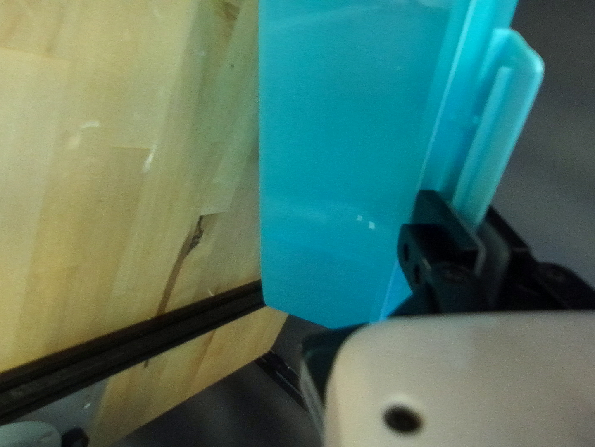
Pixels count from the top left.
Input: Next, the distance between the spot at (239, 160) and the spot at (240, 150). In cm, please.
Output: 0.9 cm.
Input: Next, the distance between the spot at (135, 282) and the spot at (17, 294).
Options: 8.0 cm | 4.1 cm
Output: 8.0 cm
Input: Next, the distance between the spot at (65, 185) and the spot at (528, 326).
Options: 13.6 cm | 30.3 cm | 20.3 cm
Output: 20.3 cm
